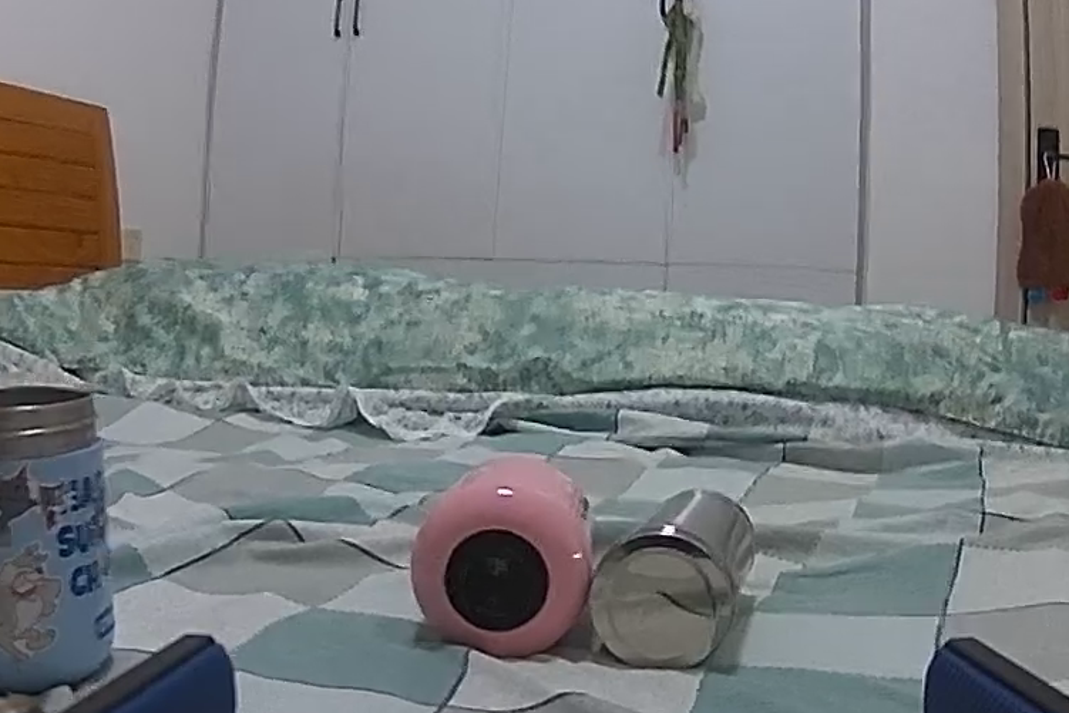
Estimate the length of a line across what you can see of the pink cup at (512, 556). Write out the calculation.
True span ≈ 7.9 cm
Endpoints: (413, 556), (590, 556)
Span in pixels = 590 − 413 = 177 px
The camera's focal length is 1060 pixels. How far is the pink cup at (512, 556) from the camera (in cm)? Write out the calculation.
Distance = focal length × true span ÷ span in pixels = 1060 × 7.9 ÷ 177 = 47.3 cm
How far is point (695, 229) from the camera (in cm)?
237.8
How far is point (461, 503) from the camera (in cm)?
47.4
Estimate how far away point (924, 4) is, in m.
2.19
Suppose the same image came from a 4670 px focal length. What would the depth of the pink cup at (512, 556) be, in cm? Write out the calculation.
Distance = focal length × true span ÷ span in pixels = 4670 × 7.9 ÷ 177 = 208.4 cm
